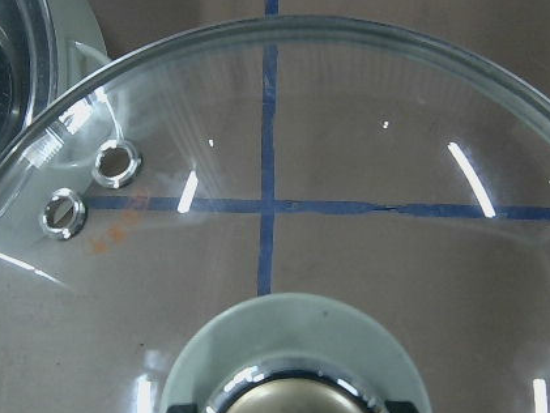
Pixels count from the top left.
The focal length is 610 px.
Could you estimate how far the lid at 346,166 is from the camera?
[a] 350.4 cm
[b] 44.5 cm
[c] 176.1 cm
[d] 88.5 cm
[b] 44.5 cm
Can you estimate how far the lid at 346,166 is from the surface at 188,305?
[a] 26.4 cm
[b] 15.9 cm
[b] 15.9 cm
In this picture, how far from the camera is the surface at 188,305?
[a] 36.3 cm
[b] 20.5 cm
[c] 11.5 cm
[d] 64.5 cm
[a] 36.3 cm
